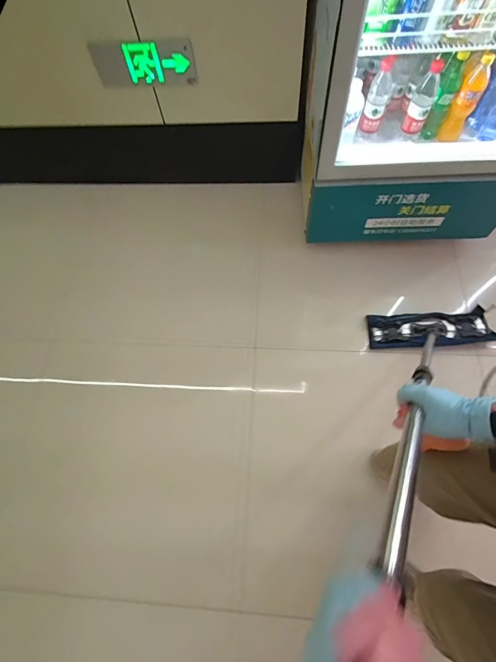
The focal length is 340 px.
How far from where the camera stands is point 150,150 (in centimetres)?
167.9

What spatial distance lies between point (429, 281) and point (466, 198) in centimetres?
64.2

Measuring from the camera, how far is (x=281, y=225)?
1.712 m

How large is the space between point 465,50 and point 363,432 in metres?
1.169

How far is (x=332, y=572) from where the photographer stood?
3.264 ft

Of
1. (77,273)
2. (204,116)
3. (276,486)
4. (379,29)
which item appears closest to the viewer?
(379,29)

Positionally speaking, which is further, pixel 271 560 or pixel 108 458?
pixel 108 458

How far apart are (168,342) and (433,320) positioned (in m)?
1.160

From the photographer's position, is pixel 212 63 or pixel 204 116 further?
pixel 204 116

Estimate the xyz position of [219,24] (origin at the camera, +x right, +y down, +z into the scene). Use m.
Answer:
(-0.095, -1.010, 1.108)

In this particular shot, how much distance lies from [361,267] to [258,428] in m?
1.059

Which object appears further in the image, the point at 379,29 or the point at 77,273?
the point at 77,273

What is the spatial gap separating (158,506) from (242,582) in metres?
0.390

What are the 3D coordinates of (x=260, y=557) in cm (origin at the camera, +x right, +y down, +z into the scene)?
(4.0, 70.2, 104.0)

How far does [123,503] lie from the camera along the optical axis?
1.255m

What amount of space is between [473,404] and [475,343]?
0.886 m

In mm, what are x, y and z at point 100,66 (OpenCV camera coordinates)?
(-530, -949, 1202)

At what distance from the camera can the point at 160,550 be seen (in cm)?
112.3

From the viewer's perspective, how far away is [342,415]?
1.244 metres

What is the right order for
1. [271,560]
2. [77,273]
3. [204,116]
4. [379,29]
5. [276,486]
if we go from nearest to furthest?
1. [379,29]
2. [271,560]
3. [276,486]
4. [204,116]
5. [77,273]

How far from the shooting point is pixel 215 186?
1.638m

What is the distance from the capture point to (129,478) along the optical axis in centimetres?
131.8

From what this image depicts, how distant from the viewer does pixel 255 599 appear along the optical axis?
985 mm
